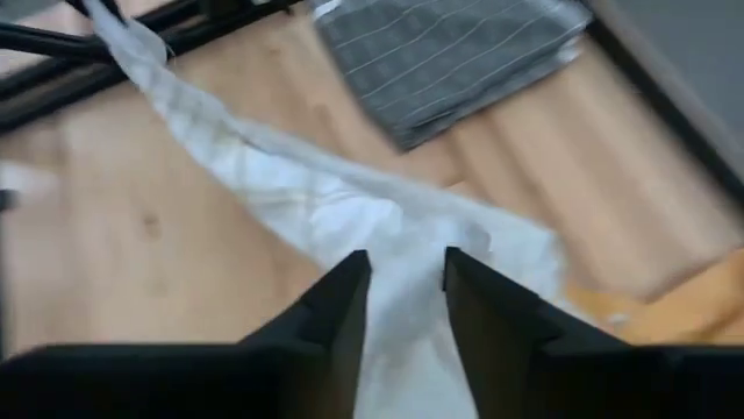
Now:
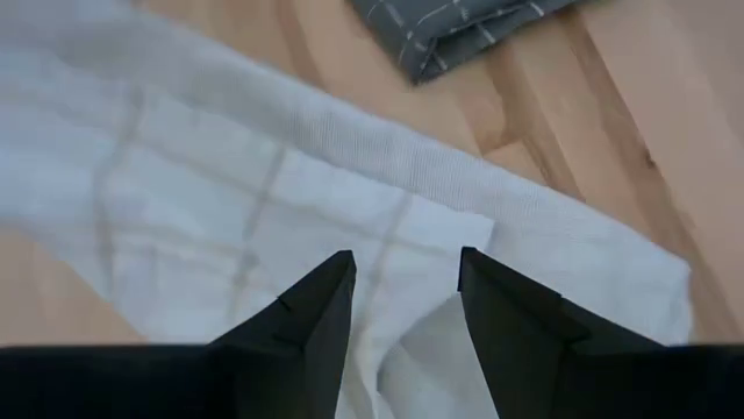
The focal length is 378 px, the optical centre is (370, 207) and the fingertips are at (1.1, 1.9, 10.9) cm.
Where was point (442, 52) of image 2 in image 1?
[415, 135]
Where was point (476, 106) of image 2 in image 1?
[437, 162]
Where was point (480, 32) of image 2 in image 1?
[436, 123]
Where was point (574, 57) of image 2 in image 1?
[489, 133]
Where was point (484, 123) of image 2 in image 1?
[443, 172]
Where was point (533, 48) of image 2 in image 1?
[466, 130]
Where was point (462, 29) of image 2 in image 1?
[425, 122]
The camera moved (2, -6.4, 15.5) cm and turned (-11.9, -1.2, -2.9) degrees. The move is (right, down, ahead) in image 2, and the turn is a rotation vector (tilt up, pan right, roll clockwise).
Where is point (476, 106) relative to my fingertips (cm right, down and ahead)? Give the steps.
Same point in image 1: (437, 162)
Lens distortion: small
With the camera's turn undone = (437, 162) rotated by (11.9, 1.2, 2.9) degrees = (453, 83)
Shift in x = 453 - 476 = -23 px
Pixels from centre = 453 - 370 = 83 px
Depth = (focal length * move right - pixels from centre * move ahead) / shift = (378 * 2 - 83 * 15.5) / (-23) = (756 - 1286.5) / (-23) = -530.5 / (-23) = 23.1 cm
Right of the camera = (x - centre x) * depth / focal length = (476 - 370) * 23.1 / 378 = 6.5 cm
Down from the camera = (y - centre y) * depth / focal length = (106 - 207) * 23.1 / 378 = -6.2 cm
Offset = (right, down, depth) - fingertips = (6.5, -6.2, 23.1) - (1.1, 1.9, 10.9) = (5.4, -8.1, 12.2) cm
If I closed now, would that point be between the fingertips? no
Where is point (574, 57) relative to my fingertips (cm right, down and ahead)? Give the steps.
Same point in image 1: (489, 133)
Lens distortion: small
With the camera's turn undone = (489, 133) rotated by (11.9, 1.2, 2.9) degrees = (512, 53)
Shift in x = 512 - 574 = -62 px
Pixels from centre = 512 - 370 = 142 px
Depth = (focal length * move right - pixels from centre * move ahead) / shift = (378 * 2 - 142 * 15.5) / (-62) = (756 - 2201) / (-62) = -1445 / (-62) = 23.3 cm
Right of the camera ≈ 12.8 cm
Down from the camera ≈ -9.3 cm
Offset = (right, down, depth) - fingertips = (12.8, -9.3, 23.3) - (1.1, 1.9, 10.9) = (11.7, -11.2, 12.4) cm
If I closed now, would that point be between the fingertips? no
